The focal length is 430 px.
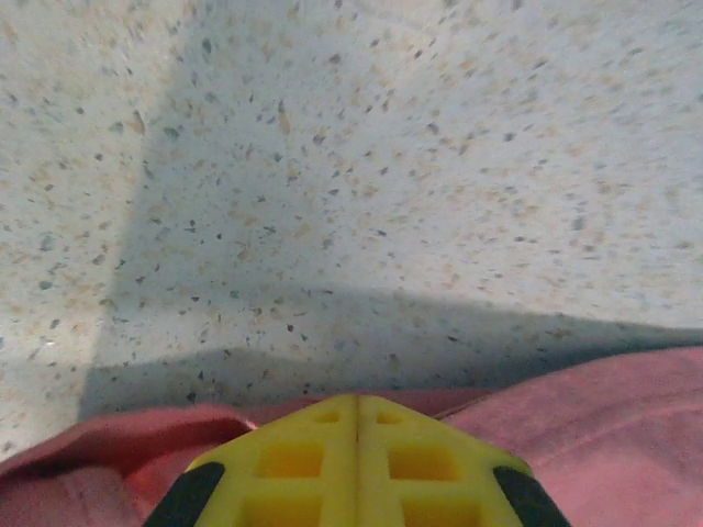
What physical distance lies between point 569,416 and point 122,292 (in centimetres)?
13.9

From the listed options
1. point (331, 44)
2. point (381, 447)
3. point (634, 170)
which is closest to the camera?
point (381, 447)

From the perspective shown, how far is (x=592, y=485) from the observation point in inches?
5.21

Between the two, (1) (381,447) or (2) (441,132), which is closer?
(1) (381,447)

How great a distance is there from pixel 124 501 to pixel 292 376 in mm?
53

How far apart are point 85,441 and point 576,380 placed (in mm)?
145

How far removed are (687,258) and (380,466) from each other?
0.491 ft

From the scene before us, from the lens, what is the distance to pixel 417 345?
14.0cm

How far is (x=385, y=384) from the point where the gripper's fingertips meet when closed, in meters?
0.048

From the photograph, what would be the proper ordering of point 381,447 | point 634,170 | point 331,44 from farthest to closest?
point 634,170
point 331,44
point 381,447

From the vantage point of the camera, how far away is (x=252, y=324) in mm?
130

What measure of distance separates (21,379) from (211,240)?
0.067m

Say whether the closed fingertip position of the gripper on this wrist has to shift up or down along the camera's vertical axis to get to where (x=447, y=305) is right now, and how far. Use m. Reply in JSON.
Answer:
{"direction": "up", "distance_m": 0.020}

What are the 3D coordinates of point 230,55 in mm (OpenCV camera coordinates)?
(-34, -58, 119)

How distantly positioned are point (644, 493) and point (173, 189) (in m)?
0.175

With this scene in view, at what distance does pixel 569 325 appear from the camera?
14.8 centimetres

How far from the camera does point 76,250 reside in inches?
4.69

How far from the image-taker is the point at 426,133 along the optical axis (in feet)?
0.430

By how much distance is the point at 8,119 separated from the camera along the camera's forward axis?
11.2 centimetres

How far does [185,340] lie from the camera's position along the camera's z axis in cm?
12.7

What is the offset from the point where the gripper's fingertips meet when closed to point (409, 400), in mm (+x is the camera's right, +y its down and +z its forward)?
(17, 9, 40)

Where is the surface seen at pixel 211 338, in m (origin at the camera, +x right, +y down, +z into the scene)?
(-0.042, 0.023, 0.128)

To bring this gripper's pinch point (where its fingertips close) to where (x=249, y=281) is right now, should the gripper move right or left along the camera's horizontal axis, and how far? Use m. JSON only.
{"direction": "left", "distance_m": 0.032}

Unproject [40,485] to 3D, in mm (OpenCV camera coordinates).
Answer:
(-76, 55, 104)

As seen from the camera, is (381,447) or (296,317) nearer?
(381,447)

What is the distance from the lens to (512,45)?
13.2cm

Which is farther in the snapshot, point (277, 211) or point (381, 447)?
point (277, 211)
